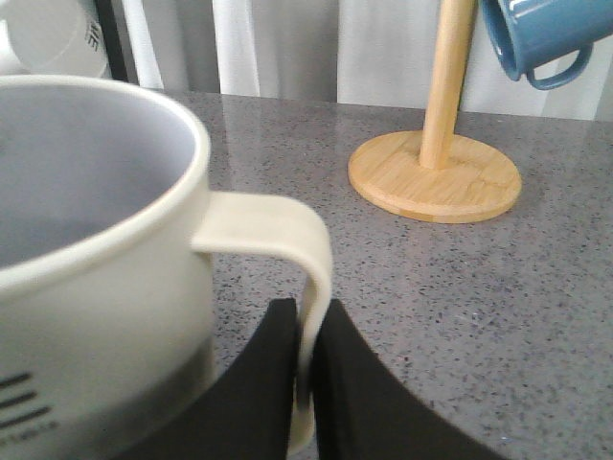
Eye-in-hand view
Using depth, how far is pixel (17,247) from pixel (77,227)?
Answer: 0.018 meters
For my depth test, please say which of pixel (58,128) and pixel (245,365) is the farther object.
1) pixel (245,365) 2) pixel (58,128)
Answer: 2)
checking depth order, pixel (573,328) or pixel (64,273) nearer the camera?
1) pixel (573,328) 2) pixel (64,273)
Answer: 2)
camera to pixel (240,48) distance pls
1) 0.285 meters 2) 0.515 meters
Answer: 2)
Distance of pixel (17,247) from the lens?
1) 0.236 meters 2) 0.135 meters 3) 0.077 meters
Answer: 2)
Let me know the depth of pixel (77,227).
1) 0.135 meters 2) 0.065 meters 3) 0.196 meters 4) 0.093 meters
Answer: 1)
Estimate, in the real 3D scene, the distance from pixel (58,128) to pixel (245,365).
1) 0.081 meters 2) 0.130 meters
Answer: 1)
